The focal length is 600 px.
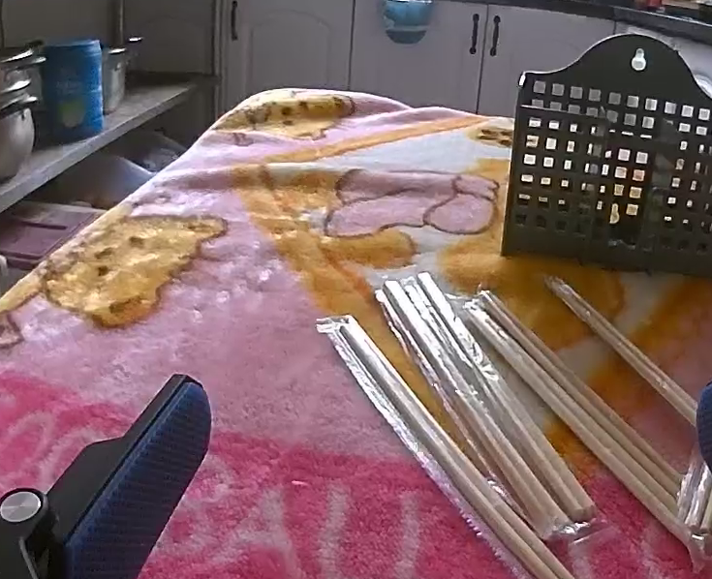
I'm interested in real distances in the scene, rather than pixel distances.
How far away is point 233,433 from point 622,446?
0.568 feet

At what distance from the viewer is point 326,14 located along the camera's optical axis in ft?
5.583

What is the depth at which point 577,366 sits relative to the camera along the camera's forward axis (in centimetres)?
30.2

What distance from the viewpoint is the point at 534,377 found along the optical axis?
0.291 meters

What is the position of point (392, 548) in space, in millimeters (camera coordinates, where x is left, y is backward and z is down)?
(-11, -205, 95)

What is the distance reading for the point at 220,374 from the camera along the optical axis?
0.961 ft

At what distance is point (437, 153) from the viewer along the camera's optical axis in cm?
61.4

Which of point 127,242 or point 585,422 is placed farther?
point 127,242

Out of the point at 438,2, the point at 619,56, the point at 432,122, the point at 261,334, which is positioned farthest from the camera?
the point at 438,2

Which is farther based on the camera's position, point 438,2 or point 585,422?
point 438,2

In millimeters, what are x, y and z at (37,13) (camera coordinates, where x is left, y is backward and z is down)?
(894, -1324, -700)

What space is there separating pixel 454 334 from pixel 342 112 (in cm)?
49.0

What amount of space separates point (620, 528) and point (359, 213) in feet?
1.059

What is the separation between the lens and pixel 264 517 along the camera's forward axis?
0.710ft

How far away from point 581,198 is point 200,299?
26.1 cm

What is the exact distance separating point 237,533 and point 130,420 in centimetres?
8.3

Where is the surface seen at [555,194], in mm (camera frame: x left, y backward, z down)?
(-137, -391, -65)

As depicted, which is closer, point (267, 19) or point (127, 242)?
point (127, 242)

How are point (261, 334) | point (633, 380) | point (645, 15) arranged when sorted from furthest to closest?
1. point (645, 15)
2. point (261, 334)
3. point (633, 380)

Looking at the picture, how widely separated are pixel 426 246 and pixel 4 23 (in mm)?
1363

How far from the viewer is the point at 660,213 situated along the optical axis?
0.374 meters

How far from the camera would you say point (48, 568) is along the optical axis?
0.224ft

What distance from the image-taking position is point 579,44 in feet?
5.430
